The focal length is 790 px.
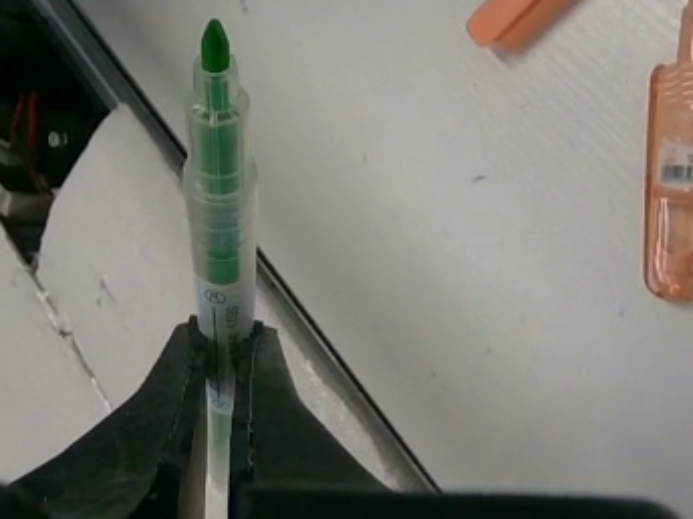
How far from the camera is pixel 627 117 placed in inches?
12.03

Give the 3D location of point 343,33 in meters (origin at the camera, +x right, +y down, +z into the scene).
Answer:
(-0.002, -0.108, 0.376)

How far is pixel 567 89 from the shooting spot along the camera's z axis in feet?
1.042

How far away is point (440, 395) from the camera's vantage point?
1.166 feet

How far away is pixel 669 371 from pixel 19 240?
42.5 centimetres

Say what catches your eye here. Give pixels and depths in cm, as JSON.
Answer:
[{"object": "green pen", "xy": [218, 198], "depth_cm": 11.2}, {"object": "orange marker", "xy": [691, 147], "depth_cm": 28.2}]

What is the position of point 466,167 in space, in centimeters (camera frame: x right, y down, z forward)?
(5.0, -3.9, 34.4)

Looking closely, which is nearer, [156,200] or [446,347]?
[446,347]

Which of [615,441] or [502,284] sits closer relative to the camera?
[615,441]

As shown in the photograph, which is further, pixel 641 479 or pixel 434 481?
pixel 434 481

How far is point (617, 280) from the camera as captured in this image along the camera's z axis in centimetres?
31.0

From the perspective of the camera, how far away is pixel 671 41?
296 millimetres

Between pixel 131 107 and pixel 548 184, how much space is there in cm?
25.5

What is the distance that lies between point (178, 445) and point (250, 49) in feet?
1.149

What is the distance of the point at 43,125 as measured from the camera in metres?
0.495

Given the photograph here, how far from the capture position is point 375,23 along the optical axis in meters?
0.366

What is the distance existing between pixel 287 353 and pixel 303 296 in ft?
0.096

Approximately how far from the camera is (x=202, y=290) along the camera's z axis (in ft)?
0.419
